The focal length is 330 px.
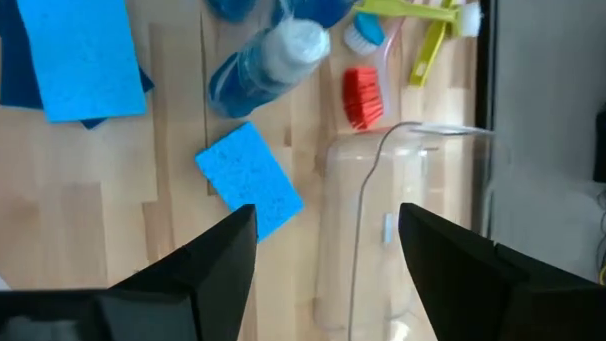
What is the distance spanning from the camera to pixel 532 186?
179.6cm

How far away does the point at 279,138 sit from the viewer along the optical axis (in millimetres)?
333

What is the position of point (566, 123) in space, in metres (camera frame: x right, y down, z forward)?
(1.531, -0.273, 1.859)

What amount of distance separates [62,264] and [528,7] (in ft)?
7.05

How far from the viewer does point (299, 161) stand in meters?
0.34

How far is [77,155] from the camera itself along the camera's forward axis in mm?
265

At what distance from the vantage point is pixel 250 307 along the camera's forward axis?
1.117ft

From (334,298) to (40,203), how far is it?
30.0 cm

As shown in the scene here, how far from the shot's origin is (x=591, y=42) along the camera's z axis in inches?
73.58

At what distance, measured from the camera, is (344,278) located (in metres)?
0.38

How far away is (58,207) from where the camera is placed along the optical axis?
0.863 ft

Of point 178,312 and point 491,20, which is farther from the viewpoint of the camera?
point 491,20

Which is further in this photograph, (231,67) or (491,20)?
(491,20)

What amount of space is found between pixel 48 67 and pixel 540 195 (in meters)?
2.23

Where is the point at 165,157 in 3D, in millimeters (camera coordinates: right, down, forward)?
(-123, -12, 291)

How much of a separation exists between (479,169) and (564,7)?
1988 mm

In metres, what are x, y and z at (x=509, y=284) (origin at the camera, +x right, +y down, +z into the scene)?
(0.039, 0.021, 0.060)

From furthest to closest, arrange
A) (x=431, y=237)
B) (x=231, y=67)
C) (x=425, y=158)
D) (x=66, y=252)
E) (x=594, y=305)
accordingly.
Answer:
(x=425, y=158) > (x=66, y=252) > (x=231, y=67) > (x=431, y=237) > (x=594, y=305)

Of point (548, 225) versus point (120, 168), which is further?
point (548, 225)

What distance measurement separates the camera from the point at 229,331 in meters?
0.08

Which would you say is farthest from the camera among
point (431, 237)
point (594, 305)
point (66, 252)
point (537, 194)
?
point (537, 194)

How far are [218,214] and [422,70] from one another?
0.941 ft

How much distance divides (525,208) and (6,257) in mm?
2126
